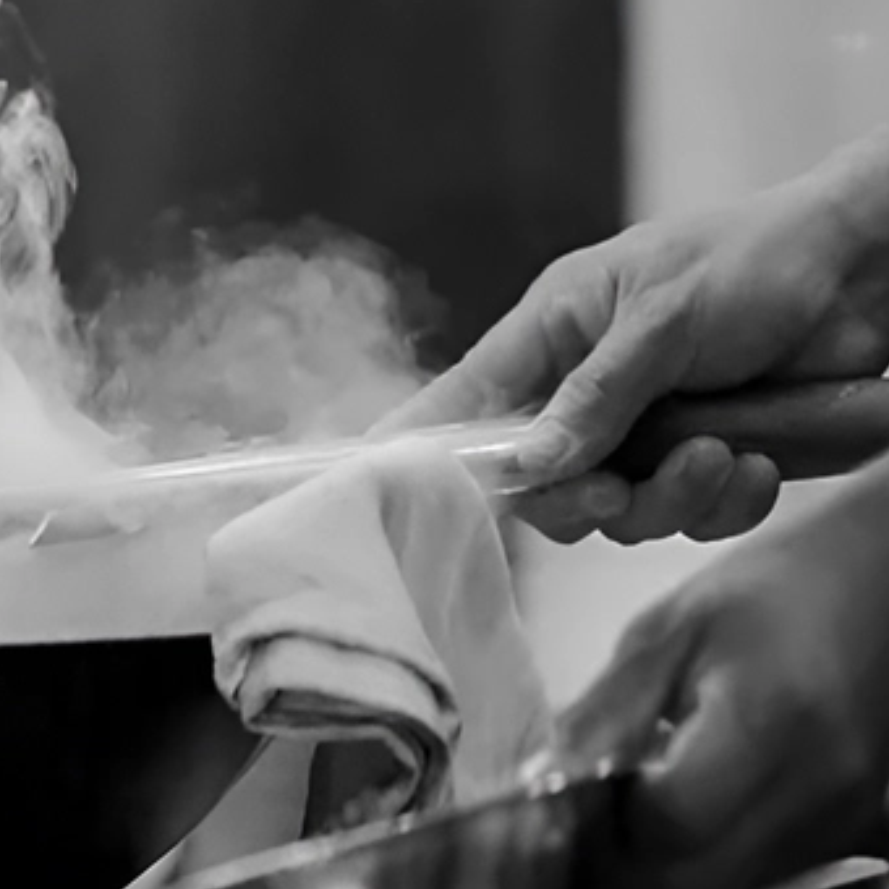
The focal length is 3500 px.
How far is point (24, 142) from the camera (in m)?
1.472
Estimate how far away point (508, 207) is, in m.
1.424
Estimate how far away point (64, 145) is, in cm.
146.9
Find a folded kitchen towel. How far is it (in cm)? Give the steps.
Location: (383, 626)
Endpoints: (286, 495), (500, 785)
Size in the image = sqrt((500 - 286)^2 + (785 - 495)^2) = 360 px
Actual size ≈ 12.6 cm
Depth = focal length * actual size / size in the image = 3500 * 12.6 / 360 = 122.5 cm
